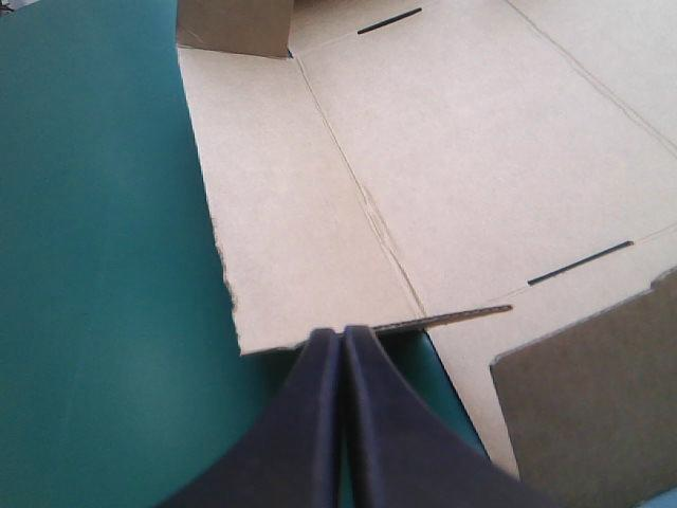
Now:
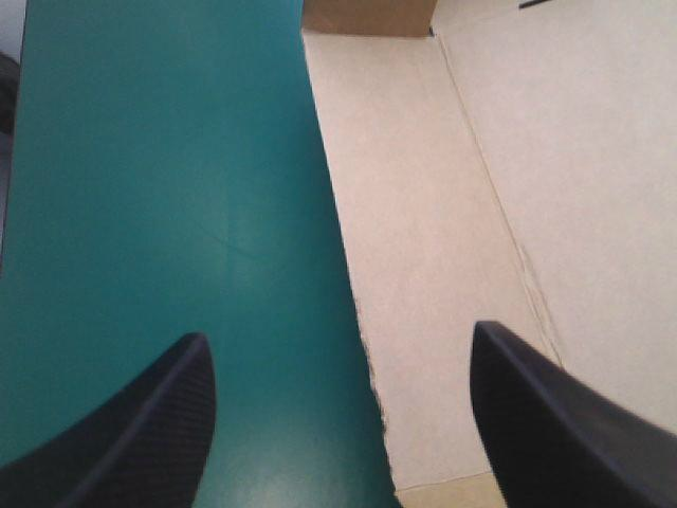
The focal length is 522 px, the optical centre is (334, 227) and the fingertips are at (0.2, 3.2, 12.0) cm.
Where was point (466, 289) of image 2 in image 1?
[314, 213]
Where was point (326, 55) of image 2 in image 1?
[197, 61]
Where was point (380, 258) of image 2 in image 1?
[236, 191]
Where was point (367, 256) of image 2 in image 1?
[225, 189]
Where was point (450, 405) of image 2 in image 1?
[296, 291]
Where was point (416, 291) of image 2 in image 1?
[269, 213]
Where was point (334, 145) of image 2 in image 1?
[201, 118]
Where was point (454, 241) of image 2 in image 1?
[305, 182]
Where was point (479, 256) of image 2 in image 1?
[327, 192]
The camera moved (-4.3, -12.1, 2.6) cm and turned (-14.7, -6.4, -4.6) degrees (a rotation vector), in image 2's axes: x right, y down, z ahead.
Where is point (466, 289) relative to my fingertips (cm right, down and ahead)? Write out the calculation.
In image 1: (314, 213)
Lens distortion: small
With the camera's turn undone = (314, 213) rotated by (14.7, 6.4, 4.6) degrees = (380, 76)
Parallax in y = 76 - 289 = -213 px
Pixels from centre = 76 - 227 = -151 px
Depth = (focal length * move down - pixels from centre * move ahead) / parallax = (522 * (-12.1) - (-151) * 2.6) / (-213) = (-6316.2 - (-392.6)) / (-213) = -5923.6 / (-213) = 27.8 cm
Right of the camera = (x - centre x) * depth / focal length = (466 - 334) * 27.8 / 522 = 7.0 cm
Down from the camera = (y - centre y) * depth / focal length = (289 - 227) * 27.8 / 522 = 3.3 cm
Offset = (right, down, depth) - fingertips = (7.0, 3.3, 27.8) - (0.2, 3.2, 12.0) = (6.8, 0.1, 15.8) cm
Between the fingers? no
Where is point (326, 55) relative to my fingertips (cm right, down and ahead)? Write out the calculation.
In image 1: (197, 61)
Lens distortion: small
With the camera's turn undone = (197, 61) rotated by (14.7, 6.4, 4.6) degrees = (265, -107)
Parallax in y = -107 - 55 = -162 px
Pixels from centre = -107 - 227 = -334 px
Depth = (focal length * move down - pixels from centre * move ahead) / parallax = (522 * (-12.1) - (-334) * 2.6) / (-162) = (-6316.2 - (-868.4)) / (-162) = -5447.8 / (-162) = 33.6 cm
Right of the camera = (x - centre x) * depth / focal length = (326 - 334) * 33.6 / 522 = -0.5 cm
Down from the camera = (y - centre y) * depth / focal length = (55 - 227) * 33.6 / 522 = -11.1 cm
Offset = (right, down, depth) - fingertips = (-0.5, -11.1, 33.6) - (0.2, 3.2, 12.0) = (-0.7, -14.3, 21.6) cm
Between the fingers? no
